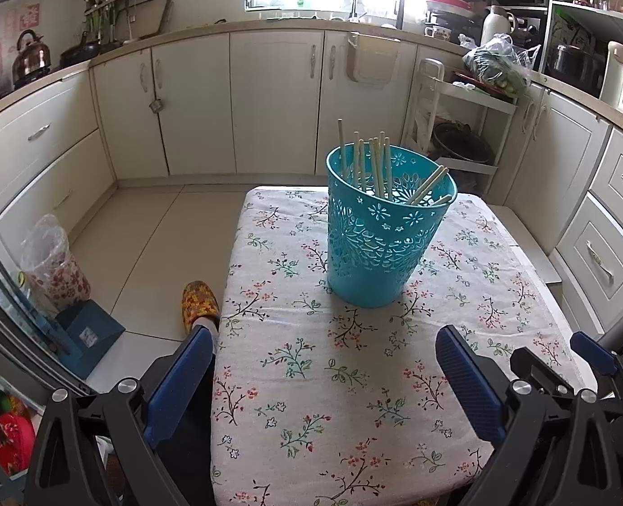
Is the separation between the teal perforated basket at (380, 236) and the camera under 15 cm? No
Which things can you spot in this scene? I can see a table with a patterned cloth, a container of thin sticks, white cabinets, a kettle, a small shelf rack, a bin with a plastic liner, a patterned slipper and gripper arms.
Give me the depth of the floral tablecloth at (324, 376). Round it. Looks like 26 cm.
From the camera, how far is pixel (388, 76)? Round it. It's 84 cm away.
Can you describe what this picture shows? It shows a kitchen with pale cabinets, seen from above a cloth-covered table where a container holding several thin sticks stands between two gripper arms with blue pads.
By how much does the camera's distance to pixel (517, 228) exceed its distance to pixel (328, 407)? Round it. Around 52 cm deeper.
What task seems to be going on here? The grippers seem to be handling the thin sticks or the container that holds them, perhaps putting the sticks in or taking them out.
